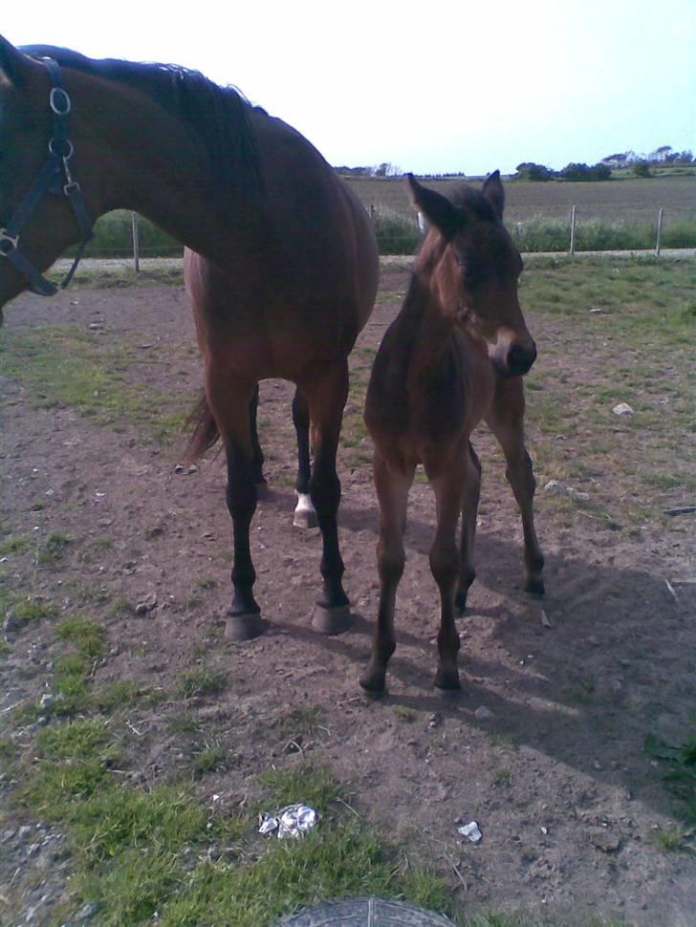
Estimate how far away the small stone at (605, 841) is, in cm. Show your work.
Edge pixels: (588, 834), (620, 848)
Real size ≈ 11.0 cm
Size in the image = √((620 − 588)² + (848 − 834)²) = 35 px
Focal length ≈ 760 px
Distance = focal length × real size ÷ size in the image = 760 × 11.0 ÷ 35 = 238.9 cm
